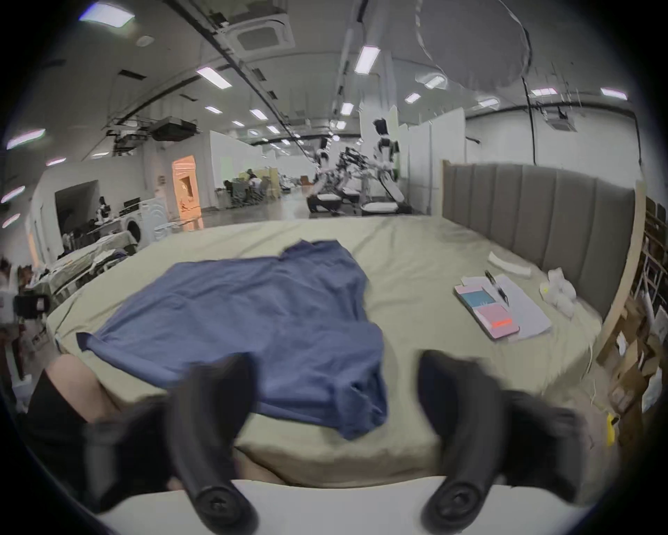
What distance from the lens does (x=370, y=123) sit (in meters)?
5.066

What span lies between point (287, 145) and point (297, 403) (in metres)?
8.914

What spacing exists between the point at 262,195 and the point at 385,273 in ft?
23.638

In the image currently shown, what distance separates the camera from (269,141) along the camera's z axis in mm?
7058

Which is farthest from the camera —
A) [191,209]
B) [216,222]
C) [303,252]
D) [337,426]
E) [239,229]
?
[191,209]

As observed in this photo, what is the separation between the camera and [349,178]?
502.8cm

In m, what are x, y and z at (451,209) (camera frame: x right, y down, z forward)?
(0.708, -0.351, 1.023)

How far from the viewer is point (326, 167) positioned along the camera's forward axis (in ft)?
12.208

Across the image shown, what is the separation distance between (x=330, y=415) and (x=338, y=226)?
0.862 meters

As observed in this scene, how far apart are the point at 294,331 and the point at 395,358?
0.514 feet

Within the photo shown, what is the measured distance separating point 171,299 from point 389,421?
0.518 m

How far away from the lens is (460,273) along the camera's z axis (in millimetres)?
462

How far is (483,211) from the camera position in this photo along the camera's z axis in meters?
0.734

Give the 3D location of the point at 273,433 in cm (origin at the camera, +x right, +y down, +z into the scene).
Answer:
(-6.5, 17.8, 15.7)

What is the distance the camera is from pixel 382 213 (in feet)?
8.512

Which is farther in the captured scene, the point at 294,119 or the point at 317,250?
the point at 294,119

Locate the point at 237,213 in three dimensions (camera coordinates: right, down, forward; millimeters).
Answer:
(-2848, -1591, 5275)

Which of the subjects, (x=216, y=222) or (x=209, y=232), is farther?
(x=216, y=222)

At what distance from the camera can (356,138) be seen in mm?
7230

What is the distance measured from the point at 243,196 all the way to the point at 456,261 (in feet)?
23.973

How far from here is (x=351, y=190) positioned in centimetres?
516.7

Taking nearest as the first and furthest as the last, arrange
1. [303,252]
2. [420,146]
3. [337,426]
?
1. [337,426]
2. [303,252]
3. [420,146]

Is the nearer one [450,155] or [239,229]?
[239,229]
